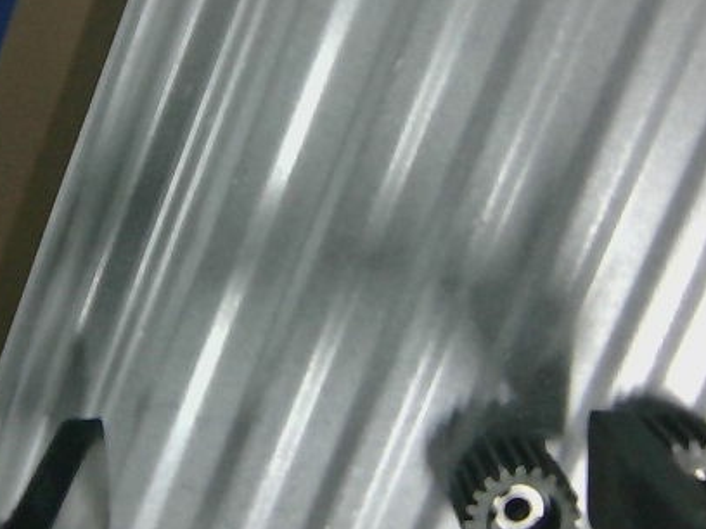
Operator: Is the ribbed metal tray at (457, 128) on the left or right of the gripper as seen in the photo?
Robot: right
